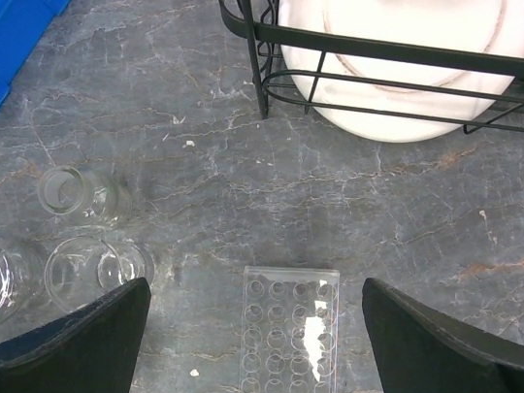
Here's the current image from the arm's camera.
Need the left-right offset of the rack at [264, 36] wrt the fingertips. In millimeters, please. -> 6 mm to the right
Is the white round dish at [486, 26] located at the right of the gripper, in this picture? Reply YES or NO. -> YES
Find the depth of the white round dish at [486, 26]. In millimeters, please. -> about 279 mm
